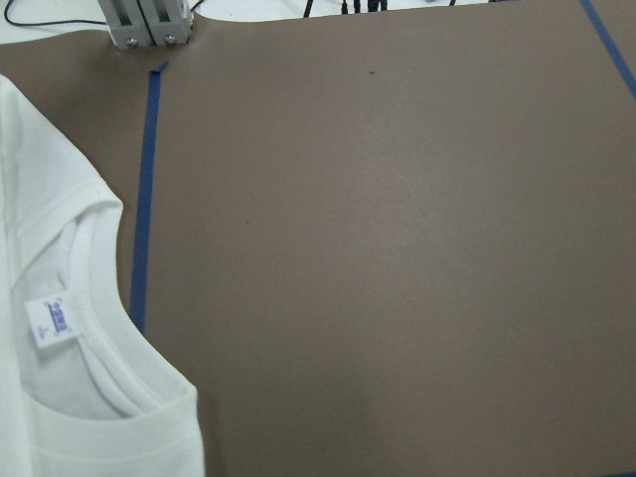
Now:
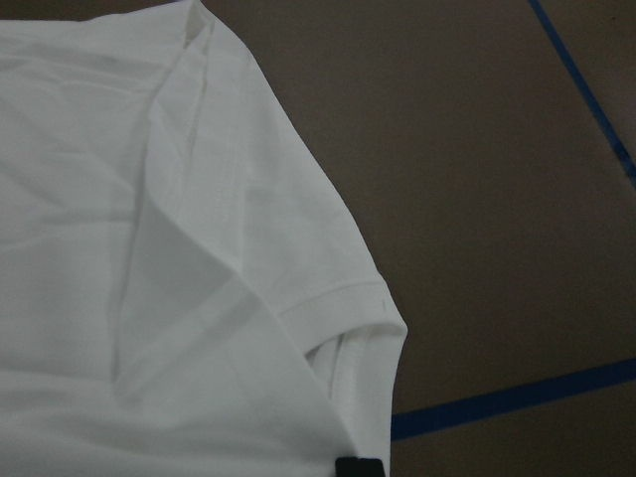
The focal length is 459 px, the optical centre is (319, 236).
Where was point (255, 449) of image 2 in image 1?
out of view
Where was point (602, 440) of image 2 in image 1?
out of view
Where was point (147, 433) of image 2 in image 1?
out of view
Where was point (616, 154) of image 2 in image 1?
out of view
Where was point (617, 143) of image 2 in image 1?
out of view
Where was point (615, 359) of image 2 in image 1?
out of view
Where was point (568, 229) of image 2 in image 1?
out of view
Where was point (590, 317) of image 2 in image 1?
out of view
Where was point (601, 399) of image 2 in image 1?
out of view
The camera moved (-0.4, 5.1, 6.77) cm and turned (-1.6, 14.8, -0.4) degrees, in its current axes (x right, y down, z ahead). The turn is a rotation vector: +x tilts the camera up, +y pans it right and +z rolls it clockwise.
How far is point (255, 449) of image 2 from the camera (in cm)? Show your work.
In image 1: out of view, so can't triangulate
Depth ≈ 17.3 cm
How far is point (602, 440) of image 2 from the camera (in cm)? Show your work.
In image 1: out of view, so can't triangulate
Depth ≈ 21.1 cm
